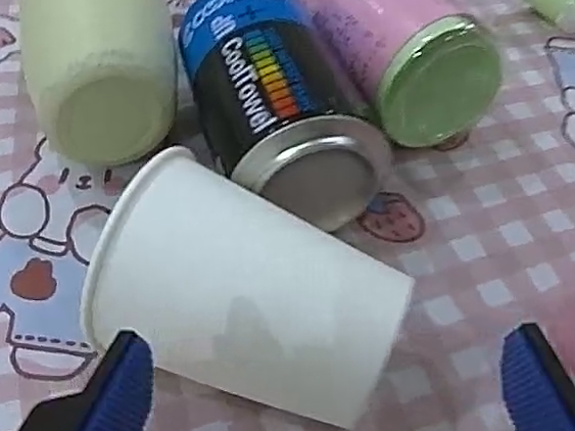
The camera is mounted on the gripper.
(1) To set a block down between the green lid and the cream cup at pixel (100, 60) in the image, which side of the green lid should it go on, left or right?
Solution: Left.
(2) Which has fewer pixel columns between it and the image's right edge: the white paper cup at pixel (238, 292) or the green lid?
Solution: The green lid.
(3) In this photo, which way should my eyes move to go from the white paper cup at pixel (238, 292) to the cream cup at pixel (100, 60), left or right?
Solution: Left.
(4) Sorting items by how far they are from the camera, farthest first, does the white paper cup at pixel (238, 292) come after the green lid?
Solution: Yes.
